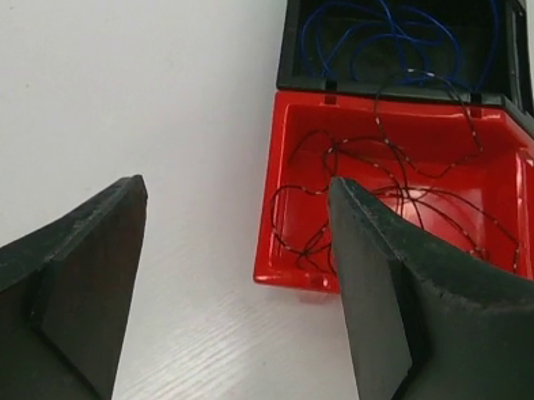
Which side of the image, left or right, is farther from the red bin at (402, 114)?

Left.

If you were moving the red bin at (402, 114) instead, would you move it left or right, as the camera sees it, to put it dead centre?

Left.

